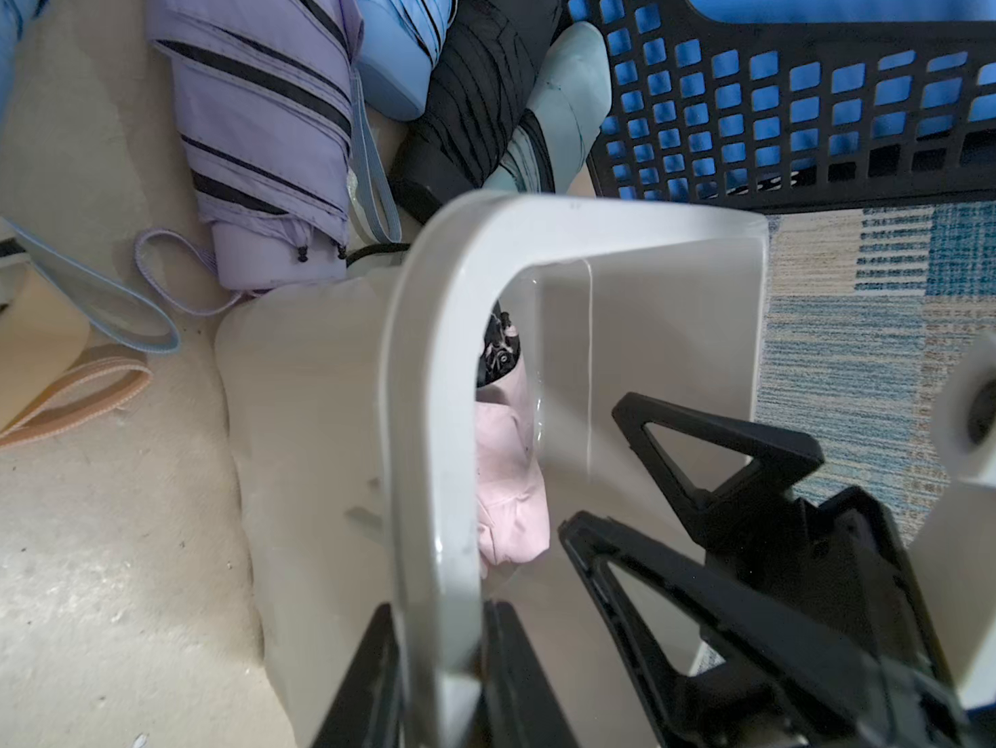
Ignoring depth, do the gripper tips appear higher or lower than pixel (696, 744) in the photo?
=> higher
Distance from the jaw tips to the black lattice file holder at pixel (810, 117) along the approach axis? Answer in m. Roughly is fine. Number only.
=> 0.27
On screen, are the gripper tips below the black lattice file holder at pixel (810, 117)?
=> yes
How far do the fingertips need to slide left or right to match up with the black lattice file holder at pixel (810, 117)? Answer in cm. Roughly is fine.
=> right 23
